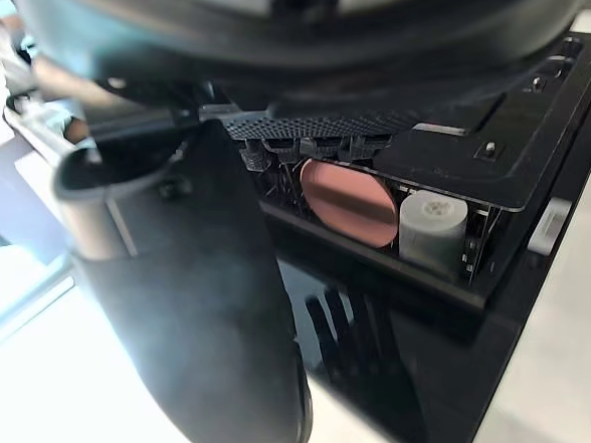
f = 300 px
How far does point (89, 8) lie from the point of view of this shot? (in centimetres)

approximately 4.1 cm

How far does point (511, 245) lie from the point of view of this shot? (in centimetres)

approximately 21.2 cm

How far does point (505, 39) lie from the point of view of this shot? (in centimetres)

approximately 4.3 cm

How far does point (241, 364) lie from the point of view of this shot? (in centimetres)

approximately 6.6 cm

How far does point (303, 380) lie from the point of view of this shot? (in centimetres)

approximately 8.2 cm

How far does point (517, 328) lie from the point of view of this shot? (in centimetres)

approximately 17.2 cm

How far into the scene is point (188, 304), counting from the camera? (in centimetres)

approximately 5.8 cm

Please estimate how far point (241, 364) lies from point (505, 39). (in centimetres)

approximately 7.5 cm

